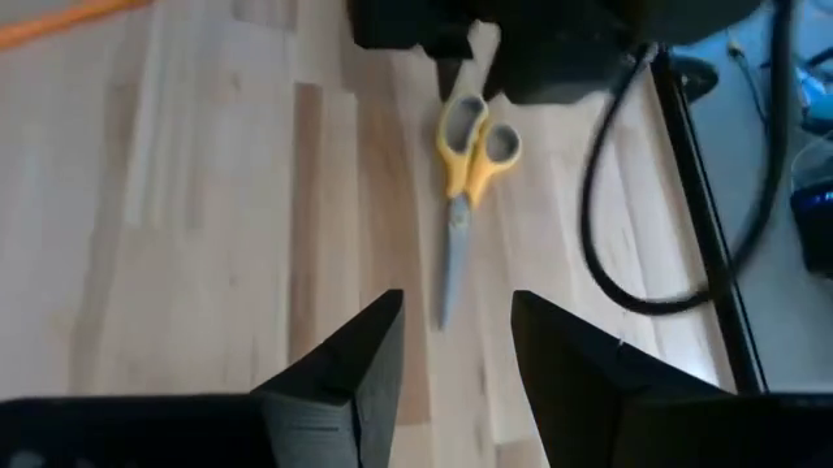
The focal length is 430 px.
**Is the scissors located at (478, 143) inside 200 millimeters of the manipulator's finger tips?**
no

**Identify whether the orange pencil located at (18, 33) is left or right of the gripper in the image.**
left

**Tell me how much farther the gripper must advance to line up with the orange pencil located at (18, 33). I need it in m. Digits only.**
0.154

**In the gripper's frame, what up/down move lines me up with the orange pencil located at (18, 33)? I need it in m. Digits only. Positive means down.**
-0.078

